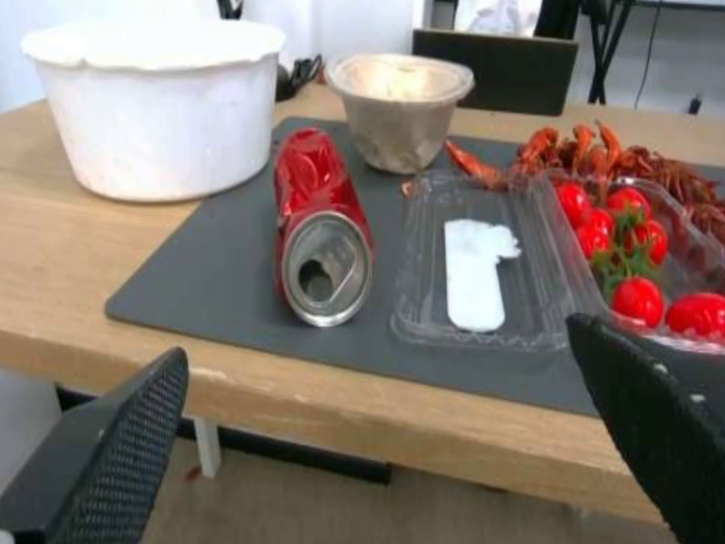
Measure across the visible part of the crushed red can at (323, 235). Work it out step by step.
True size ≈ 13.3 cm
Endpoints: (322, 130), (325, 326)
Apparent size = √((325 - 322)² + (326 - 130)²) = 196 px
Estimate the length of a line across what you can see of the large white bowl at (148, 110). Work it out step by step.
True size ≈ 18.5 cm
Endpoints: (52, 113), (272, 108)
Apparent size = √((272 - 52)² + (113 - 108)²) = 220 px
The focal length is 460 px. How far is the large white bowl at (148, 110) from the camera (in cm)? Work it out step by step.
Depth = focal length · true size / apparent size = 460 · 18.5 / 220 = 38.7 cm
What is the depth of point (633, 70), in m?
2.308
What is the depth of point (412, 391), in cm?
24.2
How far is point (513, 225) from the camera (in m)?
0.371
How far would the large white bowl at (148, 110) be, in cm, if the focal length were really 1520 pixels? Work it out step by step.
Depth = focal length · true size / apparent size = 1520 · 18.5 / 220 = 127.8 cm
